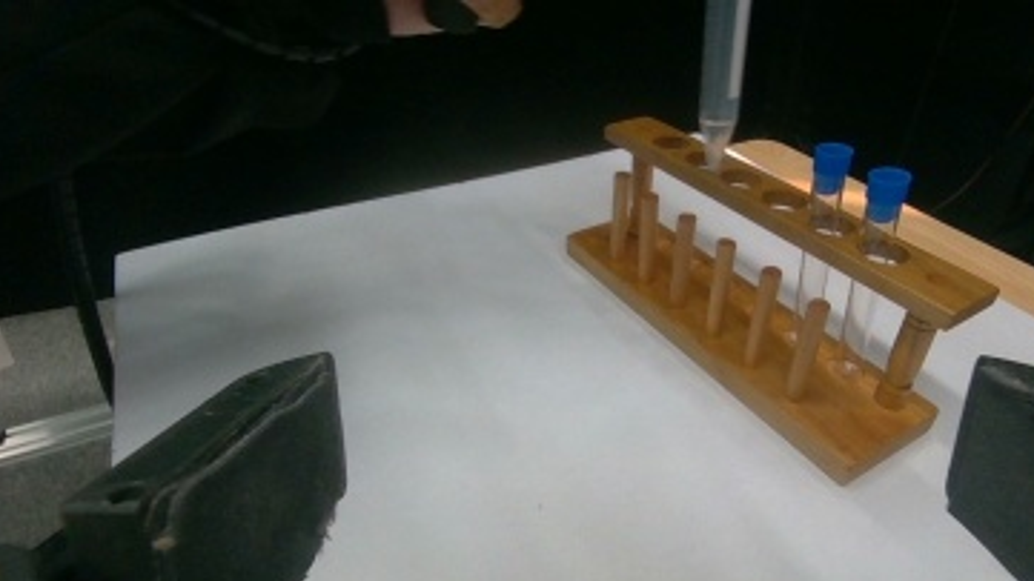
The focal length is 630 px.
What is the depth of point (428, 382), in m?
0.336
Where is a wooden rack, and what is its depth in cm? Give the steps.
Position in the image: (849, 419)
Edges: (718, 379), (806, 202)
Apparent size = sqrt((806 - 718)^2 + (379 - 202)^2) = 198 px
Physical size: about 10.0 cm
Distance = focal length * physical size / apparent size = 630 * 10.0 / 198 = 31.8 cm
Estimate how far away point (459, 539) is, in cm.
26.1
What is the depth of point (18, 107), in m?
0.260
